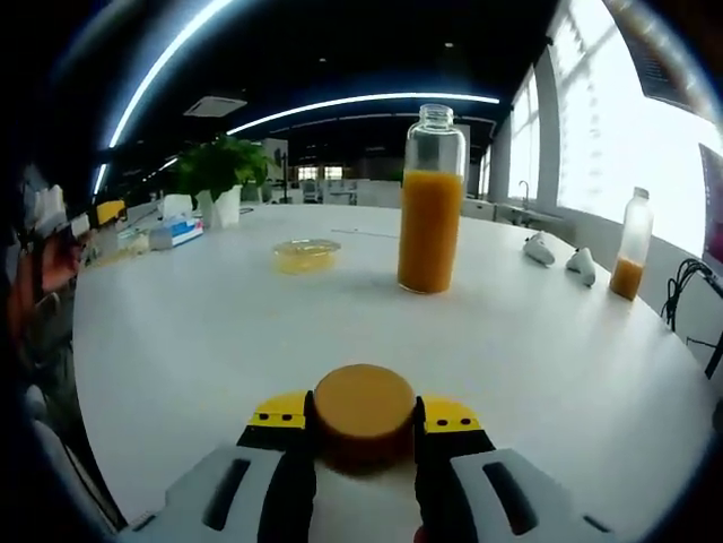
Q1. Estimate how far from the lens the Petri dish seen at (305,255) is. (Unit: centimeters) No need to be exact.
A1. It's roughly 33 cm from the lens.

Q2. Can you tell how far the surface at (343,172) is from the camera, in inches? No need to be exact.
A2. It's roughly 194 in from the lens.

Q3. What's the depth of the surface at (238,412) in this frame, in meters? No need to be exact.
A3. Close to 0.11 m.

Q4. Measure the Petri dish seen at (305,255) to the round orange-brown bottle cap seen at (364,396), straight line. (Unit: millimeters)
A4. approx 261 mm

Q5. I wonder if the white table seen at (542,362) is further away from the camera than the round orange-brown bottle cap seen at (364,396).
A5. yes

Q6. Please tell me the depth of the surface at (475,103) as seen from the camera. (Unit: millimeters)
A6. It's 3221 mm away.

